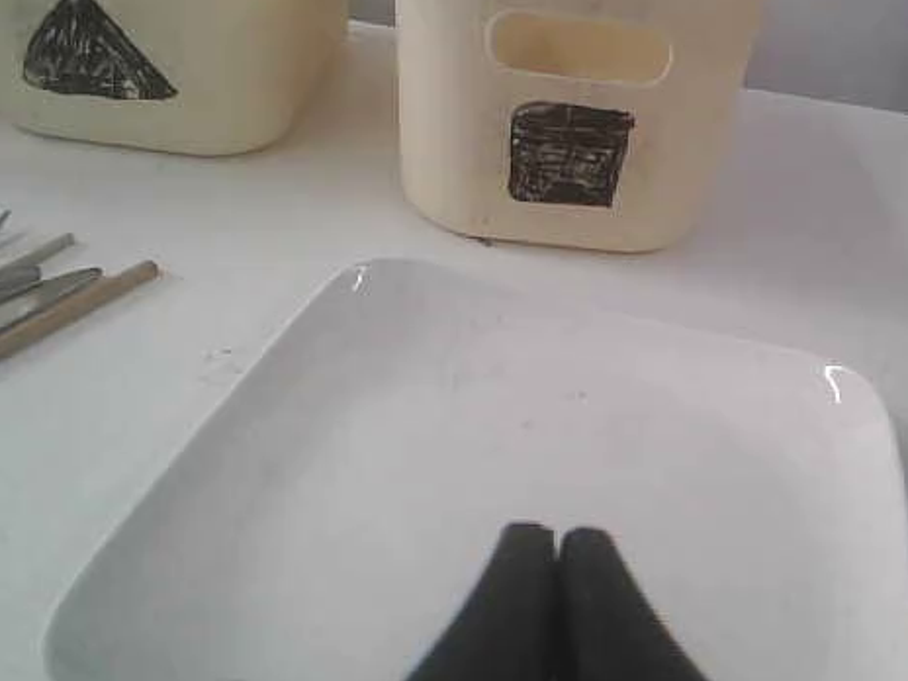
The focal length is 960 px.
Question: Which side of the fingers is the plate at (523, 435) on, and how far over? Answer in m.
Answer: 0.012m left

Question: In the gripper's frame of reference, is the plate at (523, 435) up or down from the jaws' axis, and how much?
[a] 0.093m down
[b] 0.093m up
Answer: a

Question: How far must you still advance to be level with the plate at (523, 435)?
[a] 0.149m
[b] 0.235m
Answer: b

